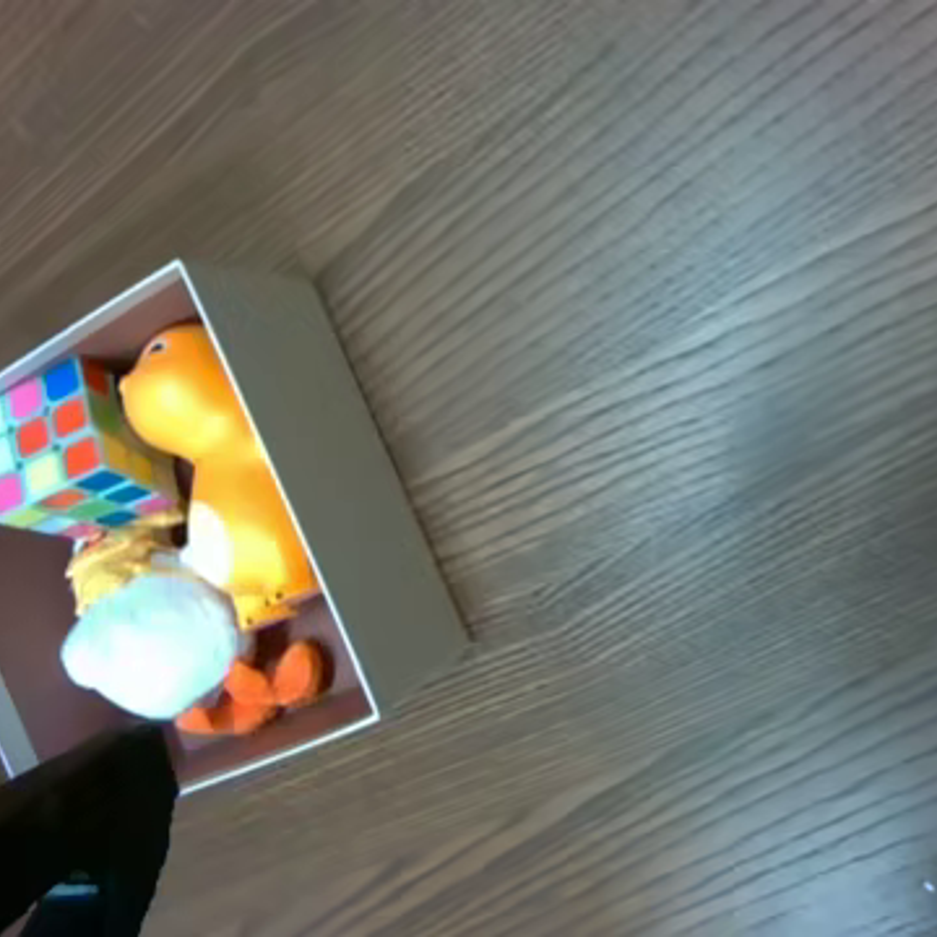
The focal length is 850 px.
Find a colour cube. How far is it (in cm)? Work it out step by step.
Pixel: (79, 480)
Endpoints: (26, 380), (101, 529)
Apparent size = √((101 − 26)² + (529 − 380)²) = 167 px
True size ≈ 7.4 cm
Distance = focal length × true size / apparent size = 850 × 7.4 / 167 = 37.7 cm
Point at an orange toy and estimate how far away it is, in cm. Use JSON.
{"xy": [245, 555], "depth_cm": 34.9}
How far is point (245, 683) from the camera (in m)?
0.40
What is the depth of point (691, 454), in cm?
36.3
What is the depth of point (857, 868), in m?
0.36
